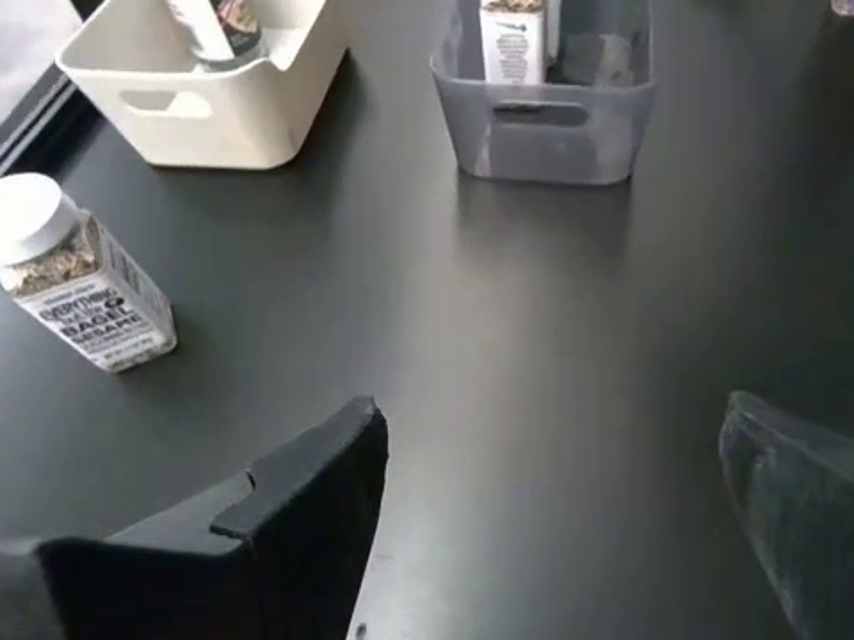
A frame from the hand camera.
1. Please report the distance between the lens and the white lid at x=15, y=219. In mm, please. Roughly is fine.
251
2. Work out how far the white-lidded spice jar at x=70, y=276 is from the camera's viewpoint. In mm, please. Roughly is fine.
271
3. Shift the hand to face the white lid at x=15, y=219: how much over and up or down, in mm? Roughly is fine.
left 224, up 13
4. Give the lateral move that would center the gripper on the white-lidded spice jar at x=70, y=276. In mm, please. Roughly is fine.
left 215
